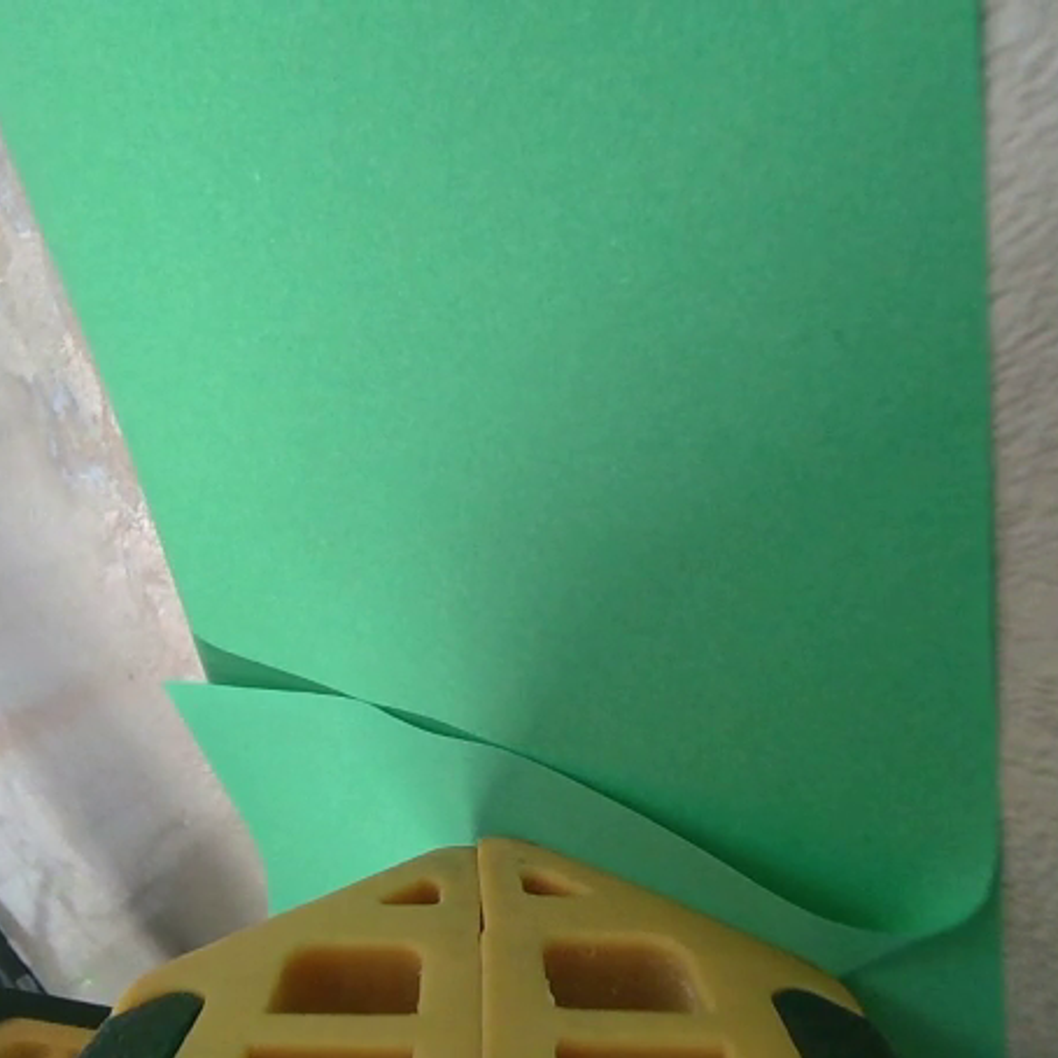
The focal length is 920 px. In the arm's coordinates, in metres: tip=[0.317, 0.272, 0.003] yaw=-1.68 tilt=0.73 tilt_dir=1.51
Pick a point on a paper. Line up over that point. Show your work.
Paper: pixel (516, 350)
Going straight down, the gripper lands at: (501, 877)
Error right in the picture ≈ 0.003 m
Error up in the picture ≈ 0.056 m
Picture right, in the arm's axes = (cos(yaw), sin(yaw)) = (cos(-1.68), sin(-1.68)) = (-0.109, -0.994)
Picture up, in the arm's axes = (-sin(yaw), cos(yaw)) = (0.994, -0.109)
Move = error right * picture right + error up * picture up = 0.003 * (-0.109, -0.994) + 0.056 * (0.994, -0.109) = (0.055, -0.009) m
New position = tip + move = (0.317, 0.272) + (0.055, -0.009) = (0.372, 0.263) m
Distance to move = sqrt(0.055^2 + (-0.009)^2) = 0.056 m
Already lined up (within 0.02 m)? 0.056 >= 0.02, so no
